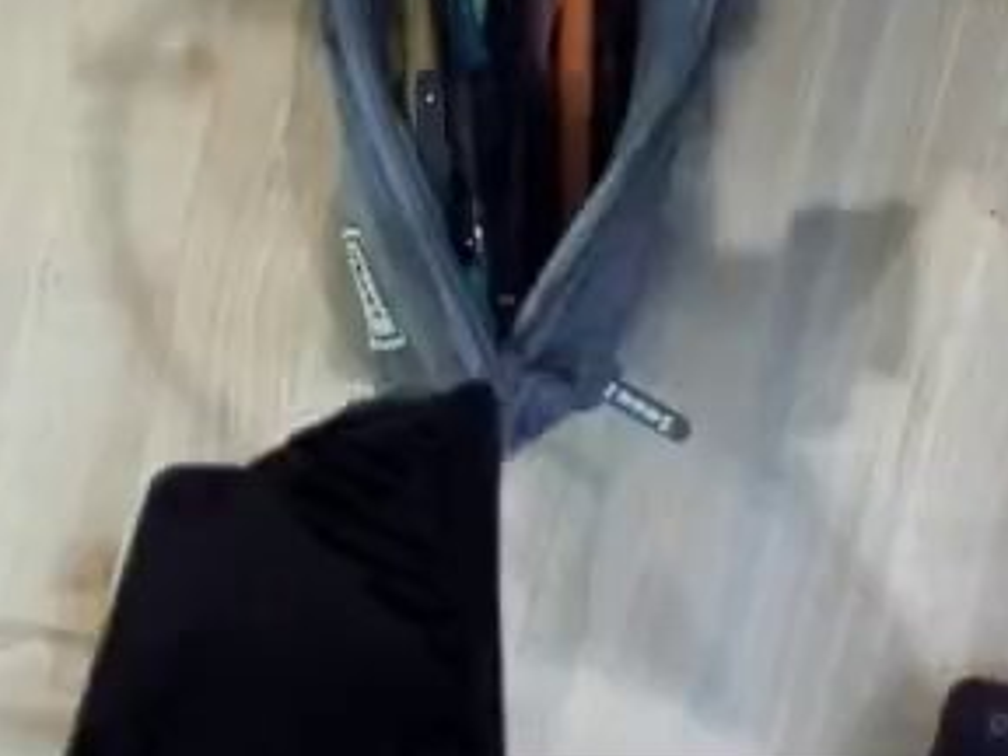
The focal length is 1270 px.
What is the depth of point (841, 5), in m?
0.412
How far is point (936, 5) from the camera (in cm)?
41.3
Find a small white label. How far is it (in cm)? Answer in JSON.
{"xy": [386, 337], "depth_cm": 37.9}
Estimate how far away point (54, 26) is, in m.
0.404
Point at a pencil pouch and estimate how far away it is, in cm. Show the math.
Location: (540, 355)
Endpoints: (334, 64), (708, 64)
Size in the image = 708 - 334 = 374 px
Actual size ~ 9.5 cm
Distance from the camera = focal length * actual size / size in the image = 1270 * 9.5 / 374 = 32.3 cm
